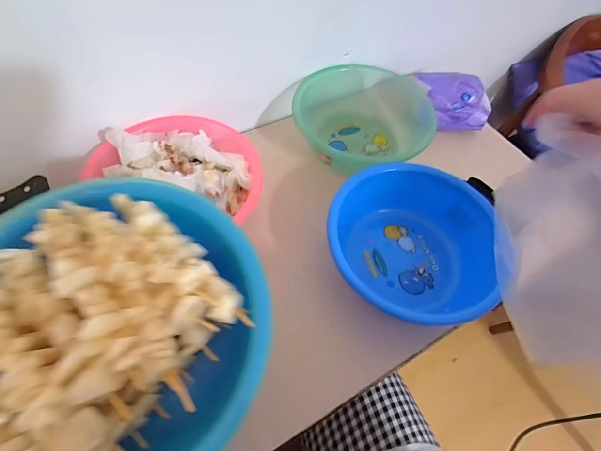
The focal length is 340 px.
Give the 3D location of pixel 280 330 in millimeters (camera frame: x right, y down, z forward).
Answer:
(-25, 133, 425)

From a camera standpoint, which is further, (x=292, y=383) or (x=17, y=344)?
(x=292, y=383)

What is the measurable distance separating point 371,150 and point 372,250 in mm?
201

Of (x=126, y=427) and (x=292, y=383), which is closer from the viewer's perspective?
(x=126, y=427)

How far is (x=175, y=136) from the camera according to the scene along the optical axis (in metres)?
0.47

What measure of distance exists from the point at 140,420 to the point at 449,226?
43.2cm

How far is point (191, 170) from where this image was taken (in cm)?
43.9

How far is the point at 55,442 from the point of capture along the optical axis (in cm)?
19.8

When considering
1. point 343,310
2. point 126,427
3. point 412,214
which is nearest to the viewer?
point 126,427

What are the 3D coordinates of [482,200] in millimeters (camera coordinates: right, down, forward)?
(243, -33, 449)

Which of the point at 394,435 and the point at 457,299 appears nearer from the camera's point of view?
the point at 457,299

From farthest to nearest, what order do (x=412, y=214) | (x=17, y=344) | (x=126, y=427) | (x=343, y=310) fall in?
1. (x=412, y=214)
2. (x=343, y=310)
3. (x=126, y=427)
4. (x=17, y=344)

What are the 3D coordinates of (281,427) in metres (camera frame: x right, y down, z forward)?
(-0.021, 0.222, 0.370)

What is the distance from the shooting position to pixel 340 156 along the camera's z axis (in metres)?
0.52

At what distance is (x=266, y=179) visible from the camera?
0.55 meters

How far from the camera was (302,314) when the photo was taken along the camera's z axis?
0.43 metres

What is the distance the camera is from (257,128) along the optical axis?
613 mm

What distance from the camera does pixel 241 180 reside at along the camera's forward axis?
18.28 inches

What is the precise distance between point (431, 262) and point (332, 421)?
0.31 meters

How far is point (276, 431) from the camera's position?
36.8 cm

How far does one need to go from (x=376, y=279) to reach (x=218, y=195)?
0.795 ft

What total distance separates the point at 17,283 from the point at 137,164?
9.59 inches

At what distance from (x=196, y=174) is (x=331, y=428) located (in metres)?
0.45
